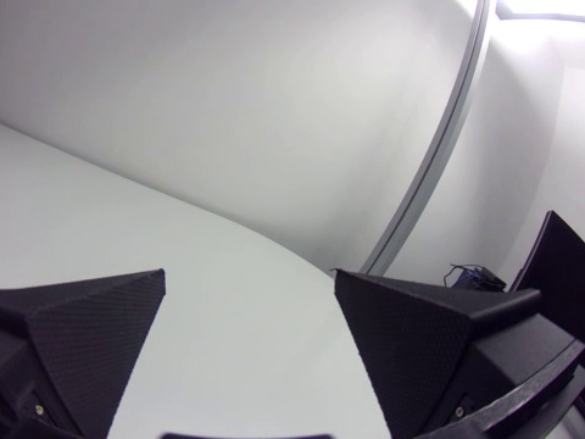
Q: For this image, determine the depth of point (x=393, y=98). I need it in meters. Roughly is fine. Just the number.
A: 0.83
Q: Between point (x=285, y=161) and point (x=246, y=289), what's closest to the camera?
A: point (x=246, y=289)
Q: Distance of point (x=268, y=15) from the lens? I need it in meters. Roughly is fine. Just the number.
A: 0.63
Q: please estimate depth for point (x=255, y=292)
I need it in meters. Roughly is fine. Just the number.
A: 0.54
Q: I want to know how far point (x=405, y=174) is from the camera. I need it in meters. Roughly is fine. Just the number.
A: 0.95
Q: Estimate the distance between the camera and point (x=122, y=282). I need it in meters. Roughly is fine. Just the number.
A: 0.07
Q: Could you work out the distance between point (x=246, y=289) and point (x=405, y=174)? I need it in meters. Roughly is fine. Just the number.
A: 0.72
